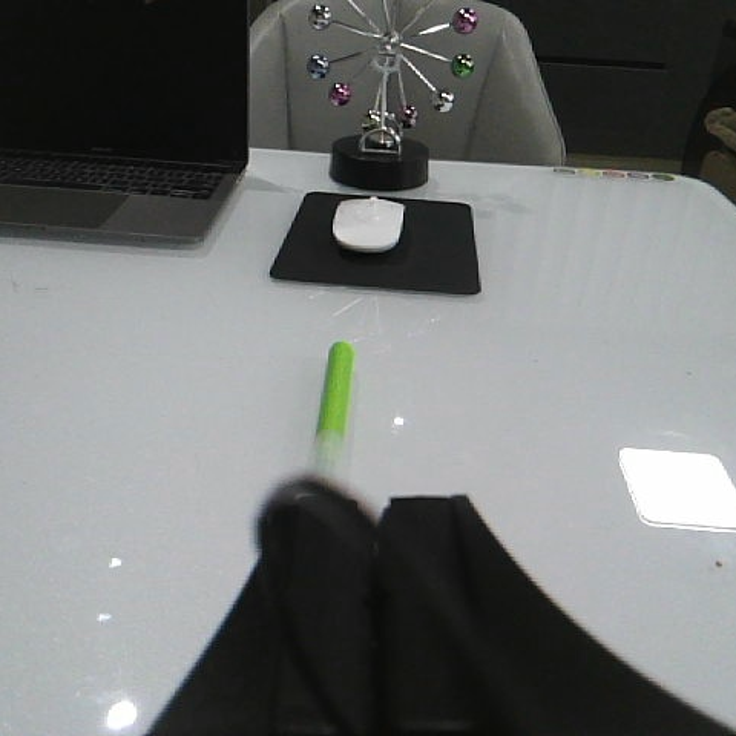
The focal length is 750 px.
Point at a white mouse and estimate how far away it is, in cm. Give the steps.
Pixel: (368, 226)
Edges: (334, 216), (401, 232)
Size in pixels = √((401 - 334)² + (232 - 216)²) = 69 px
Physical size ≈ 6.1 cm
Depth = focal length × physical size / size in pixels = 750 × 6.1 / 69 = 66.3 cm
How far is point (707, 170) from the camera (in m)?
1.62
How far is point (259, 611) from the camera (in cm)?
8.7
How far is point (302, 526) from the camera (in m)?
0.10
